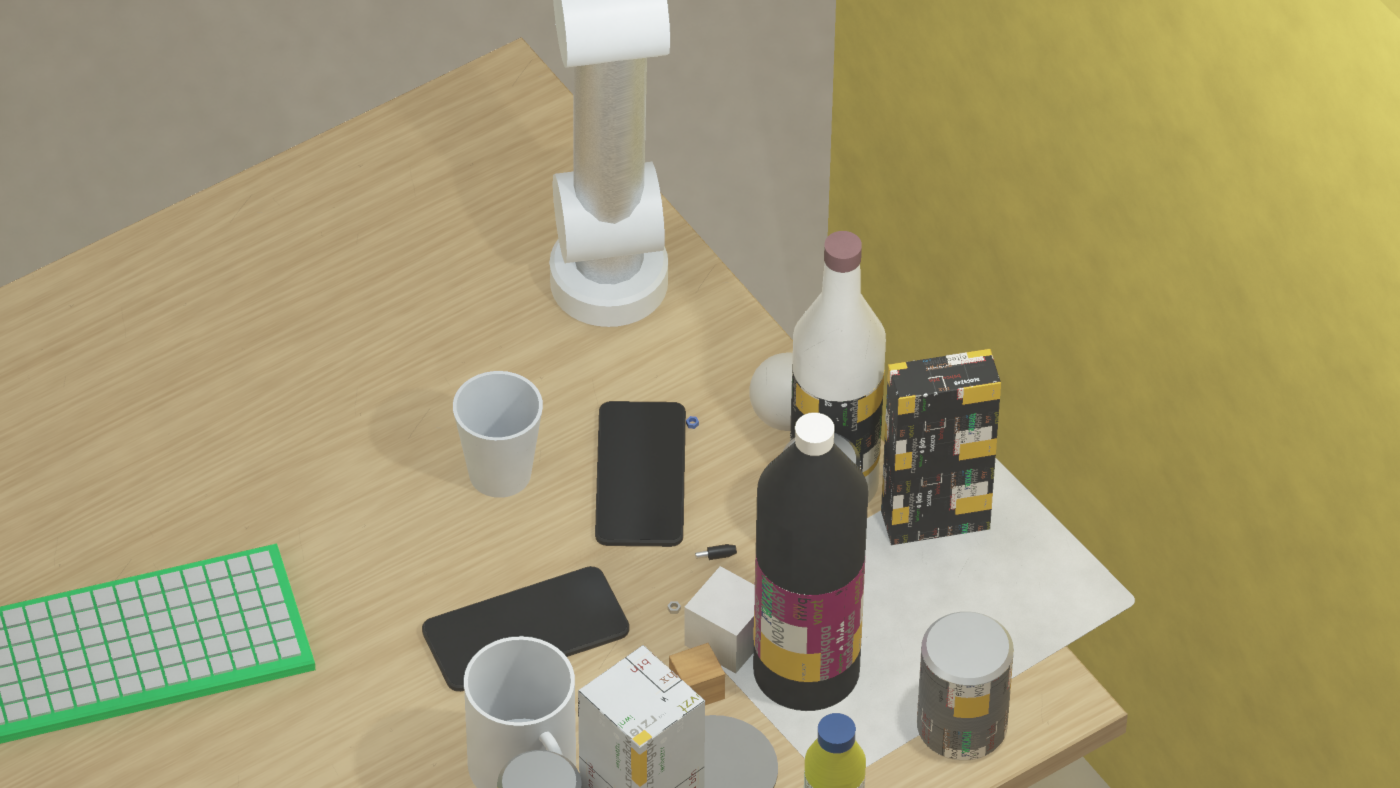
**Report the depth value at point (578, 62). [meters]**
4.49

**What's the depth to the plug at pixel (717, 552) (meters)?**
4.60

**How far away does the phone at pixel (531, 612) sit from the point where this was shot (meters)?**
4.56

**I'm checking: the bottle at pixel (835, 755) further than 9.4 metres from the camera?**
no

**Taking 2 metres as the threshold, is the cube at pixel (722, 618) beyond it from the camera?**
yes

